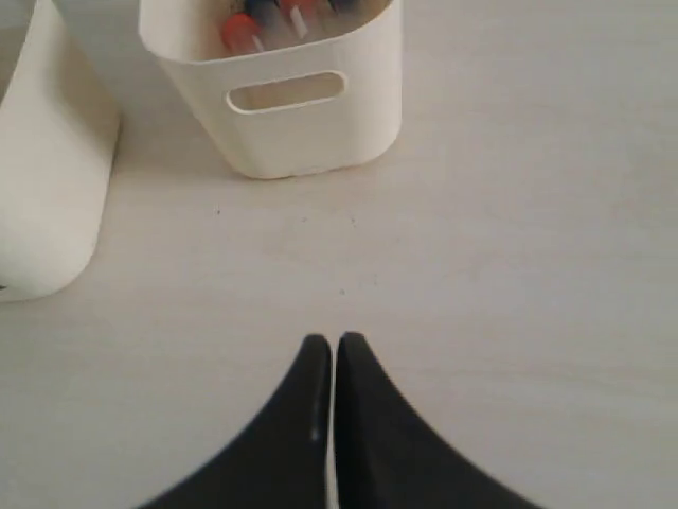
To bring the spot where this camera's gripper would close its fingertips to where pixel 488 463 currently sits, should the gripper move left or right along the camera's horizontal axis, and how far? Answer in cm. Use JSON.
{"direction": "right", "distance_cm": 9.0}

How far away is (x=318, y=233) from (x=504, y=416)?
0.187m

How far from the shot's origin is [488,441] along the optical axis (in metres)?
0.318

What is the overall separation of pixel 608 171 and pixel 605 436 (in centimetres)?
19.3

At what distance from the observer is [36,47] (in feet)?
1.231

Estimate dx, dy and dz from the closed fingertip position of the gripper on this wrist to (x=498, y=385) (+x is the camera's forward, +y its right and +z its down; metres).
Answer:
(0.213, 0.103, 0.063)

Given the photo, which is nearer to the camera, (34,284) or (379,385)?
(379,385)

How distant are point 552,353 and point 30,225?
36.0 cm

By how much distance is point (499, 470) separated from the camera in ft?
1.016

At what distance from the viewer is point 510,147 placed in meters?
0.422

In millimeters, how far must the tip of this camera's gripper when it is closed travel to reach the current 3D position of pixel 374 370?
23

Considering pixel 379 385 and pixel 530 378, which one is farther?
pixel 530 378

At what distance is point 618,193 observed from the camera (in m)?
0.385

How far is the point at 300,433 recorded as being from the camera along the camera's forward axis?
77 mm

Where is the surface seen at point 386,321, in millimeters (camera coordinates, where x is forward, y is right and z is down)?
(367, 34, 60)

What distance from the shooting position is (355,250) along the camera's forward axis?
0.400 metres

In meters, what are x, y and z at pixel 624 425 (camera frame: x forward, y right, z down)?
(0.309, 0.169, 0.111)

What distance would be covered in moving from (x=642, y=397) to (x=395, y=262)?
0.175 meters

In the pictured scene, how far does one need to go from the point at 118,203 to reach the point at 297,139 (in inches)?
7.27

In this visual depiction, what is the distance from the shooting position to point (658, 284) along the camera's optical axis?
1.138 ft

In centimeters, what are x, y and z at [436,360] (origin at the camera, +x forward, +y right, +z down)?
(34.8, 6.6, 8.2)

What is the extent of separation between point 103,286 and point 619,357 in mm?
379

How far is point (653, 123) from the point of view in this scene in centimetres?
40.9

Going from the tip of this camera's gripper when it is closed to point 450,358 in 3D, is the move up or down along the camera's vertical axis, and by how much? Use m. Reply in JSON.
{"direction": "down", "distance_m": 0.049}
